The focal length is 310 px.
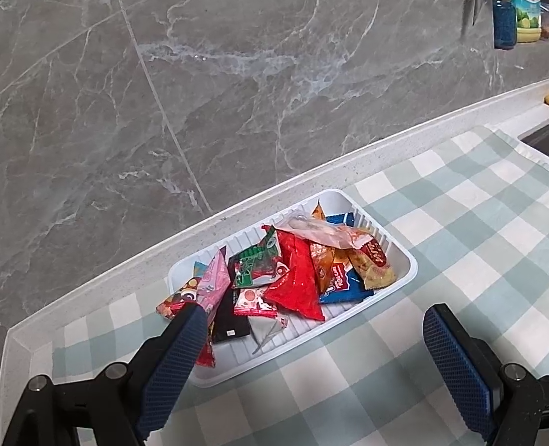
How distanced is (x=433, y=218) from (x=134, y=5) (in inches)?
21.11

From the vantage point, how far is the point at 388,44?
45.4 centimetres

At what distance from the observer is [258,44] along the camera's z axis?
38.2 cm

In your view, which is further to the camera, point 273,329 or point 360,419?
point 273,329

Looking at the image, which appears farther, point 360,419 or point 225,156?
point 225,156

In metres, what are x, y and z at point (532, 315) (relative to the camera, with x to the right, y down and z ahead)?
(0.314, 0.118, 0.267)

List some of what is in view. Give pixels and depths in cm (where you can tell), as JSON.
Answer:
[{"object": "white ribbed tray", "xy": [403, 275], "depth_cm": 36.6}, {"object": "pink packet", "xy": [211, 283]}, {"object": "green-and-white checked cloth", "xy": [374, 428]}, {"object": "red packet", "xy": [296, 279], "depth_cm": 38.3}]

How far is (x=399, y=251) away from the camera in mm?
381

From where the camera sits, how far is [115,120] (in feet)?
1.18

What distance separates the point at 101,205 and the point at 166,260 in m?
0.14

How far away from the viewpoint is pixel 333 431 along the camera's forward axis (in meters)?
0.25

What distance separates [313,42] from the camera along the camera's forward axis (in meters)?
0.41

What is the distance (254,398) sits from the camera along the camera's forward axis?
302 mm

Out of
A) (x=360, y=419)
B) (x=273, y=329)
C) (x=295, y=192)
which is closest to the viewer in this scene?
(x=360, y=419)

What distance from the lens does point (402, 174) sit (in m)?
0.53

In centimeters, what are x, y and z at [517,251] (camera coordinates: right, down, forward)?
(34.5, 4.2, 33.8)

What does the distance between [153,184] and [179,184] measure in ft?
0.12

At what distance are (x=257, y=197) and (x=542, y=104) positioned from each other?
100.1 centimetres
